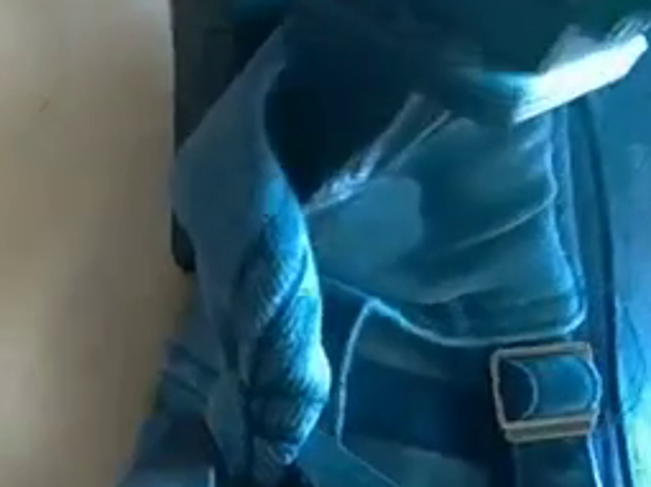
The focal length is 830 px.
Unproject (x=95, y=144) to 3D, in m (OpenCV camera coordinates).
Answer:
(-0.046, -0.020, 0.163)

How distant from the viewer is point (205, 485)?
0.264 ft

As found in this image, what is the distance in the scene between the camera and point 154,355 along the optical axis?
0.525 feet

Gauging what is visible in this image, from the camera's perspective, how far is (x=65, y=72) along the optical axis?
16.4cm

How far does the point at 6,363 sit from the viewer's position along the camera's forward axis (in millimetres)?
145

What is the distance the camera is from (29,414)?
0.475 feet

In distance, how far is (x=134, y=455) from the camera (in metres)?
0.153

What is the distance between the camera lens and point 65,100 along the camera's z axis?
16.3 cm

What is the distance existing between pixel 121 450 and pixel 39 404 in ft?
0.059

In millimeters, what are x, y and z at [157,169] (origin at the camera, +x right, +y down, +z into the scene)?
(-35, -15, 169)

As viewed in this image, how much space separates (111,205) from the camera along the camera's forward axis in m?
0.162

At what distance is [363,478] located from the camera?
8.5cm

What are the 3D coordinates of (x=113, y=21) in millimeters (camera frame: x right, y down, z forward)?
(-44, -46, 172)
